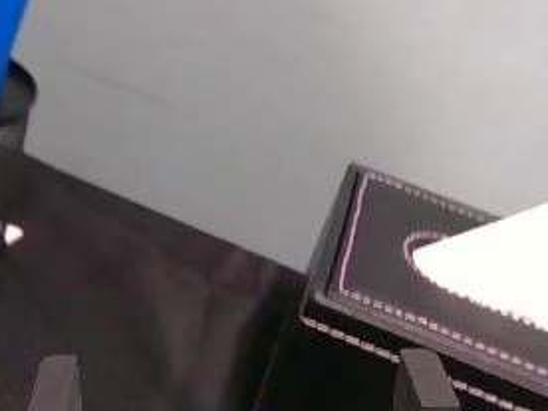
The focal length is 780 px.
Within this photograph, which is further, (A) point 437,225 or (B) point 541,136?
(B) point 541,136

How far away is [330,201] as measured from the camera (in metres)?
0.734

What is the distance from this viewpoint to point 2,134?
30.5 cm

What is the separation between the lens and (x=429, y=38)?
2.136 feet

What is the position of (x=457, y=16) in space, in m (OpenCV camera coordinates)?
(0.147, -0.153, 0.638)

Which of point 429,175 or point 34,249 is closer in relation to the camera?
point 34,249

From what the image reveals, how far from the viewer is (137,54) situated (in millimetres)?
718

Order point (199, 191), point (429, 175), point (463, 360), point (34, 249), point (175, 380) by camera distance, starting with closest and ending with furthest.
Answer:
point (463, 360) < point (175, 380) < point (34, 249) < point (429, 175) < point (199, 191)

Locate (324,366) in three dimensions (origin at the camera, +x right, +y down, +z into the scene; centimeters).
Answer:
(1.7, 5.5, 28.2)

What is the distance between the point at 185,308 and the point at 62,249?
0.072 meters

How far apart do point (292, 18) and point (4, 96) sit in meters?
0.392

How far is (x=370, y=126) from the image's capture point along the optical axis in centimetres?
69.5

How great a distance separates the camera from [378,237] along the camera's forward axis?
32.9 cm

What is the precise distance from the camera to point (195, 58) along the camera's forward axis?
0.706 metres

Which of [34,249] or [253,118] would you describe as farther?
[253,118]

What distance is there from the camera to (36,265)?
15.13 inches

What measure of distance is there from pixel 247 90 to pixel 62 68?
0.188m

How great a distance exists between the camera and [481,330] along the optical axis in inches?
11.46

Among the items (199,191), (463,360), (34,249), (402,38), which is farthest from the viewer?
(199,191)

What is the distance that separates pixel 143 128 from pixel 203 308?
0.382m

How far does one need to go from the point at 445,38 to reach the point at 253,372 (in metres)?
0.378

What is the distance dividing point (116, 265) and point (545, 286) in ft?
0.678

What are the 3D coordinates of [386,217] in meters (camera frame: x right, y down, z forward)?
(0.047, 0.004, 0.347)
